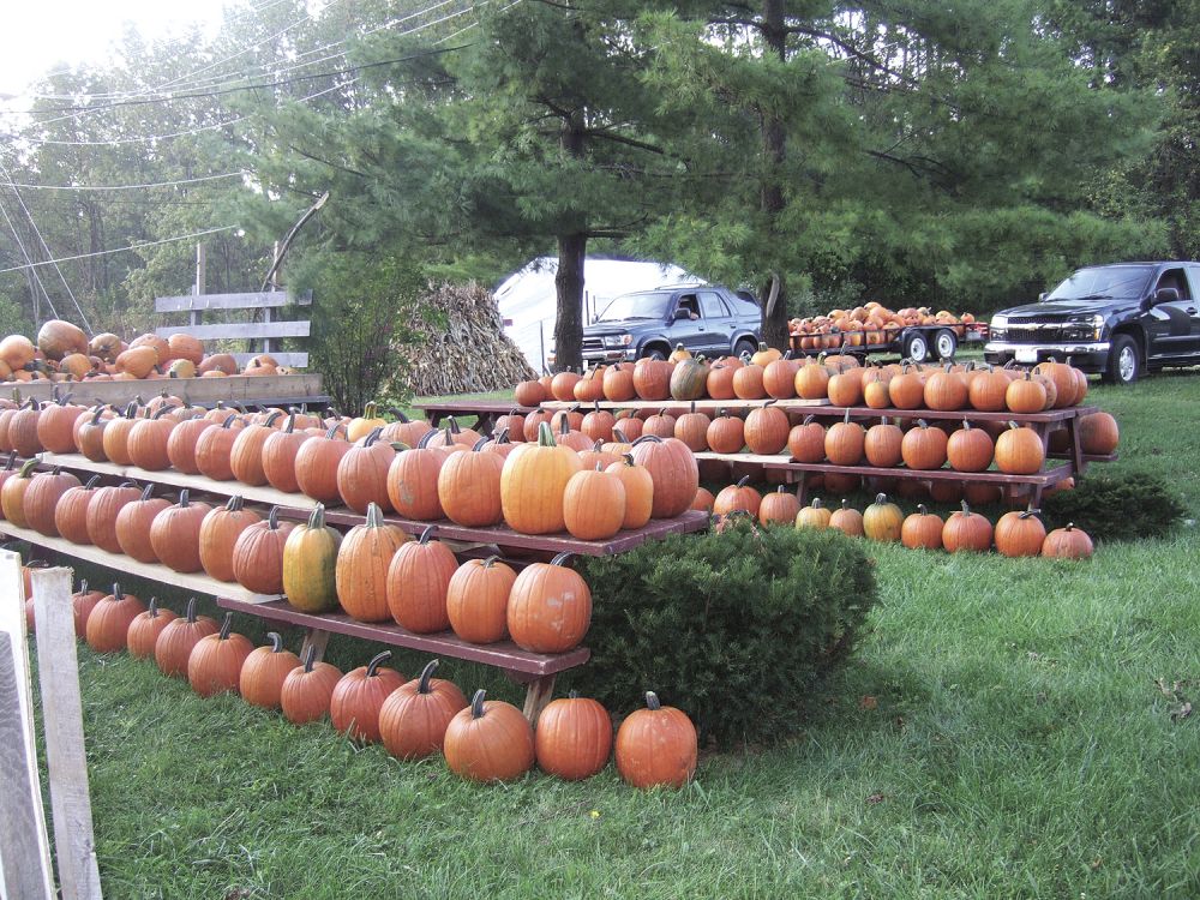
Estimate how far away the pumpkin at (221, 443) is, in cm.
499.2
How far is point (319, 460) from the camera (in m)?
4.43
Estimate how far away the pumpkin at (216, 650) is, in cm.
428.9
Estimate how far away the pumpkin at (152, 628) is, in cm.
477.0
